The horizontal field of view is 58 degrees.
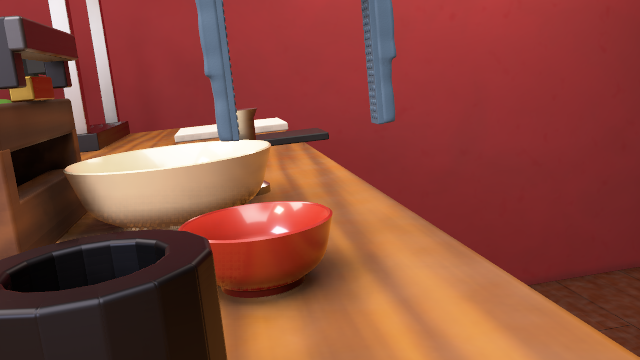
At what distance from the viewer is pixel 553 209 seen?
230.4cm

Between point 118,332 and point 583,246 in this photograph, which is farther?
point 583,246

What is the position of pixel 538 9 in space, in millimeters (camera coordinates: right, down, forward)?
(810, -632, 2164)

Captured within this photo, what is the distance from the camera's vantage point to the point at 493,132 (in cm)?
221.0

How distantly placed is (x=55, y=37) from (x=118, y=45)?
1539 mm

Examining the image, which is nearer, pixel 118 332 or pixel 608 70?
pixel 118 332

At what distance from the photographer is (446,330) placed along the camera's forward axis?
26.0 cm

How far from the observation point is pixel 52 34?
1.598 ft

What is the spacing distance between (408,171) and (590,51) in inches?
33.06

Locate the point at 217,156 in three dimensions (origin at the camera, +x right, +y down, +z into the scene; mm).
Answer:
(-106, -24, 602)

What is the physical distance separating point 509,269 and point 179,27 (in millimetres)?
1539

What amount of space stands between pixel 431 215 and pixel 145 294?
213.1 cm

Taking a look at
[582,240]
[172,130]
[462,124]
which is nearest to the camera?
[172,130]

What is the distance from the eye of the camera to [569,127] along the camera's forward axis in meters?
2.261

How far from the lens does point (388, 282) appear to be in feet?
1.069

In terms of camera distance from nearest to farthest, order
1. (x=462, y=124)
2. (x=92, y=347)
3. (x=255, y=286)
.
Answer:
1. (x=92, y=347)
2. (x=255, y=286)
3. (x=462, y=124)

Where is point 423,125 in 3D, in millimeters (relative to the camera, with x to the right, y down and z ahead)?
(383, -202, 2158)

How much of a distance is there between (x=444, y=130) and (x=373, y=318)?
1.961 meters

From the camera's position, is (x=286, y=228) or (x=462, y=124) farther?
(x=462, y=124)

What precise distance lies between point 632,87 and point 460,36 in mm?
742

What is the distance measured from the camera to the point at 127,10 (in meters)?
1.921

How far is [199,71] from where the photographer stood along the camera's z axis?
6.530 feet

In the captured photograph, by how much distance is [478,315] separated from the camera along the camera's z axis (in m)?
0.272
